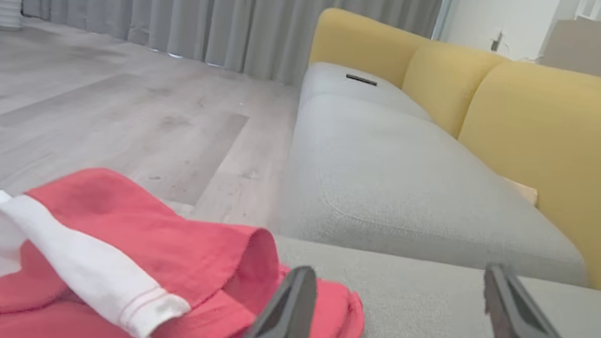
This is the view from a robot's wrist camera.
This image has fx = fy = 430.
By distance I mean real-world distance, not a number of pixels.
The vector from point (35, 306) to point (412, 116) has a length of 59 in.
The vector from point (391, 306) to point (3, 99) has a length of 76 in.
The vector from point (509, 255) to point (135, 314) has a length of 26 in.
